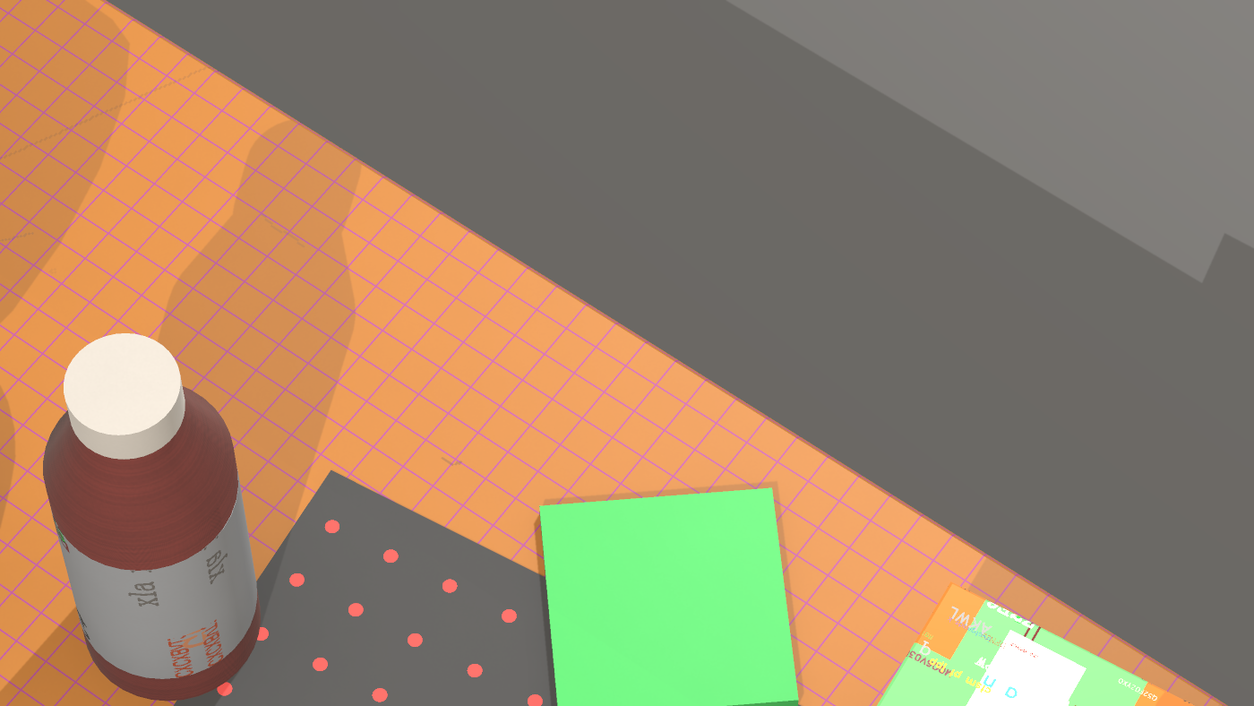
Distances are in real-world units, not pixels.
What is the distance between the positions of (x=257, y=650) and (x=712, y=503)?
139 millimetres

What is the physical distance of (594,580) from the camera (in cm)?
112.2

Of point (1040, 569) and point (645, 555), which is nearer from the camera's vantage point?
point (645, 555)

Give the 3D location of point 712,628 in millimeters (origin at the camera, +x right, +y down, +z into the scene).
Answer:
(24, 79, 1114)

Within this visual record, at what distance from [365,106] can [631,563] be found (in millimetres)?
721

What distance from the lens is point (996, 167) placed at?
1507mm

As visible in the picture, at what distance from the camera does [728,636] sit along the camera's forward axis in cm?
111.3

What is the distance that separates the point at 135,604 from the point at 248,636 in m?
0.060

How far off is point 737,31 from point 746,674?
49.6 cm

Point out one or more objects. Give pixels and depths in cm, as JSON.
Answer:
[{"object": "bottle", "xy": [151, 522], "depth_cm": 101.9}]

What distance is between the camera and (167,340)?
3.824 feet

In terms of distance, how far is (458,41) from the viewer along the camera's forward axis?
67.21 inches

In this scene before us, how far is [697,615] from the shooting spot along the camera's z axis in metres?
1.116

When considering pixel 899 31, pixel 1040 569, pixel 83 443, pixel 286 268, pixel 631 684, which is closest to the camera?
pixel 83 443

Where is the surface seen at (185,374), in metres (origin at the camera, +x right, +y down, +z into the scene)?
(-0.131, 0.007, 1.160)

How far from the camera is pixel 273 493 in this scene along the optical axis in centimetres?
114.0

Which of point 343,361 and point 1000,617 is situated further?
point 343,361

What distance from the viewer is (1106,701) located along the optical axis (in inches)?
40.46
